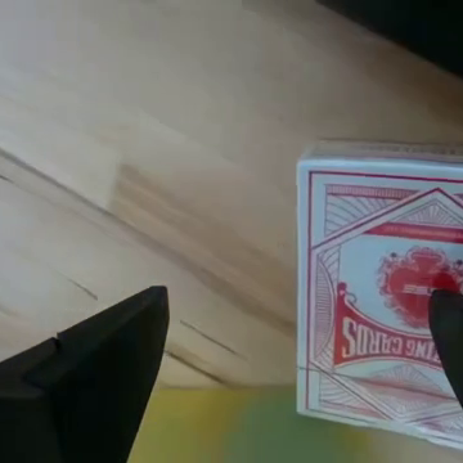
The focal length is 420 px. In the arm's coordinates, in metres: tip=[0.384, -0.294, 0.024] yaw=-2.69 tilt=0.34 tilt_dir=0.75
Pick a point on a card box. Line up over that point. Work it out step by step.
Card box: pixel (404, 283)
Spot straight below the gripper: (319, 270)
Gap right in the picture ≈ 0.025 m
Gap up in the picture ≈ 0.000 m
Picture right, in the arm's axes = (cos(yaw), sin(yaw)) = (cos(-2.69), sin(-2.69)) = (-0.900, -0.436)
Picture up, in the arm's axes = (-sin(yaw), cos(yaw)) = (0.436, -0.900)
Move = gap right · picture right + gap up · picture up = 0.025 · (-0.900, -0.436) + 0.000 · (0.436, -0.900) = (-0.023, -0.011) m
Goal = tip + move = (0.384, -0.294) + (-0.023, -0.011) = (0.361, -0.305) m
Length of the move = √((-0.023)² + (-0.011)²) = 0.025 m
Lined up to begin with (within 0.02 m)? 0.025 ≥ 0.02, so no
